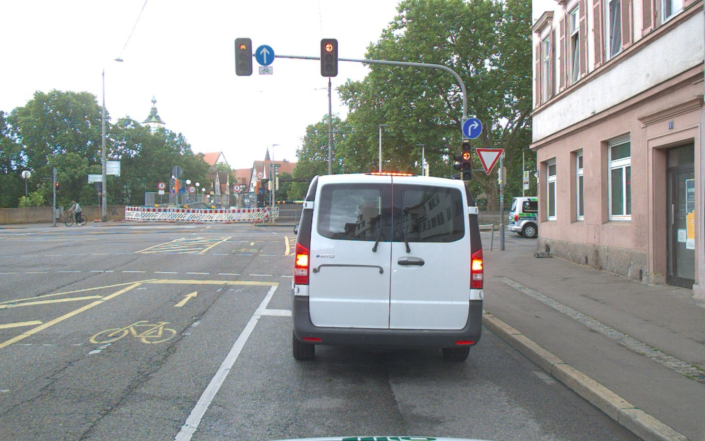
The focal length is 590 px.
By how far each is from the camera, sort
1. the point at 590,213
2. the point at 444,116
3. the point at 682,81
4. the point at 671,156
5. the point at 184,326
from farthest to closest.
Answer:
the point at 444,116
the point at 590,213
the point at 671,156
the point at 682,81
the point at 184,326

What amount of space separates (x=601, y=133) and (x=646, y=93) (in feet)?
8.66

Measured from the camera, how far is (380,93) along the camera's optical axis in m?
42.7

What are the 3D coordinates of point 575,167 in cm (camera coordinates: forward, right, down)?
(1620, 592, -128)

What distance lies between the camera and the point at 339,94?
1797 inches

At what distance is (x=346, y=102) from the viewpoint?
44.9 metres

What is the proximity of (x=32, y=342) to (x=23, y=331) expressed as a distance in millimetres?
624

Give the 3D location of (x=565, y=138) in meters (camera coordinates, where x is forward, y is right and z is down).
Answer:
(16.65, 5.82, -2.10)

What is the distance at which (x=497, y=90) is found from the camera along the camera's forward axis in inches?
1810

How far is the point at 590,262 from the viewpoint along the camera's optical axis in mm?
14811

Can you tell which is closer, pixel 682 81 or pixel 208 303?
pixel 208 303

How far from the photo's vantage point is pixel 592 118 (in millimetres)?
14373

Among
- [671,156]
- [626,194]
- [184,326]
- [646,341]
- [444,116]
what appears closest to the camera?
[646,341]

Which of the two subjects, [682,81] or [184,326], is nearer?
[184,326]

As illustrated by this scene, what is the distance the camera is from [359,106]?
48.0m

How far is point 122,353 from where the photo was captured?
20.7 feet

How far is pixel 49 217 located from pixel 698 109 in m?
45.4

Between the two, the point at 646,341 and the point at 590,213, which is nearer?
the point at 646,341

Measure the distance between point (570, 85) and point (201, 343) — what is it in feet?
42.6

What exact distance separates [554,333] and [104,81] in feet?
150

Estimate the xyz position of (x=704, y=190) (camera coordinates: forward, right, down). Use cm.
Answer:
(976, 570, -41)

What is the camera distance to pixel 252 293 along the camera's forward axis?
10.6 m

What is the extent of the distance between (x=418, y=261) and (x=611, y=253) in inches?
377
